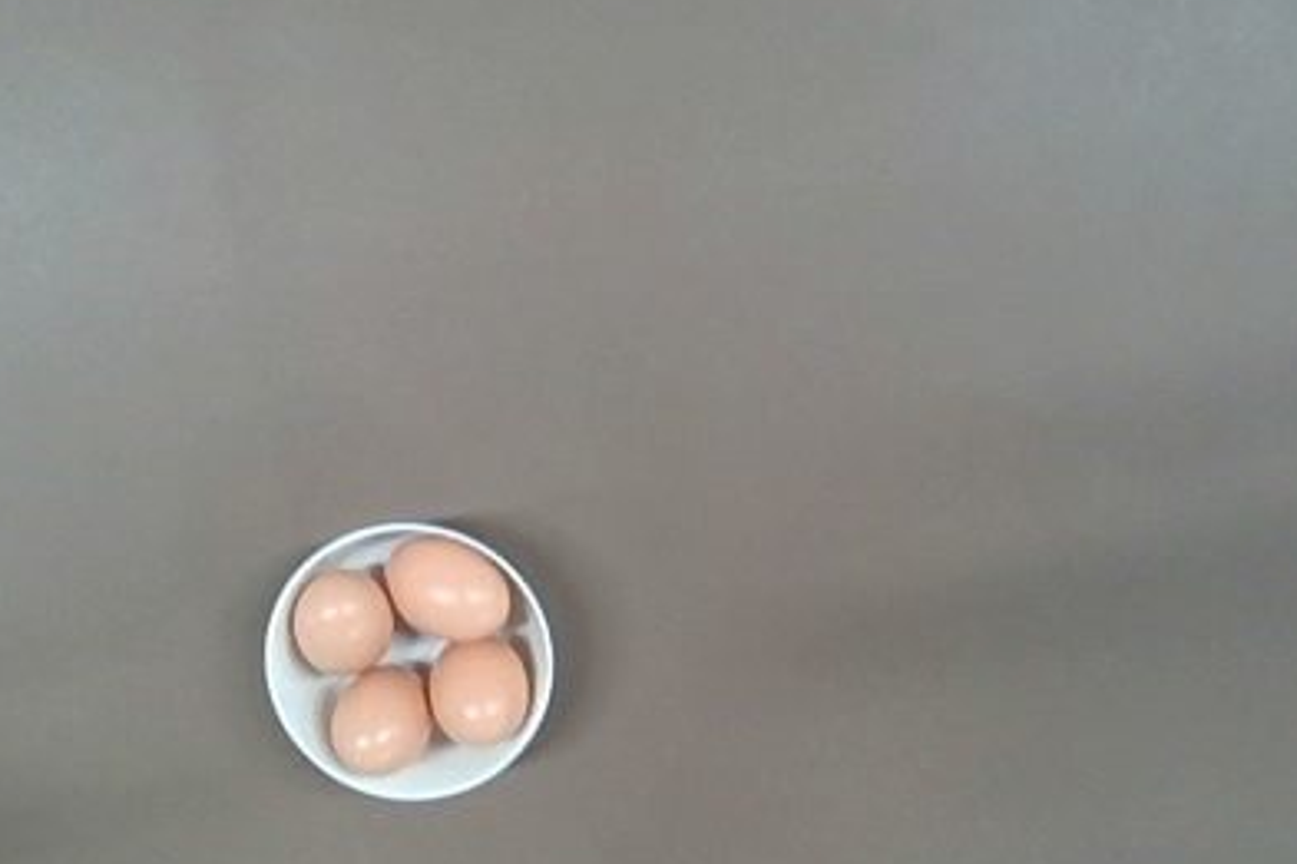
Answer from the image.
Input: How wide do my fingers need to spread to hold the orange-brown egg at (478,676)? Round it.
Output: Just about 4 cm.
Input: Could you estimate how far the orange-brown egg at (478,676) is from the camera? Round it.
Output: Looks like 51 cm.
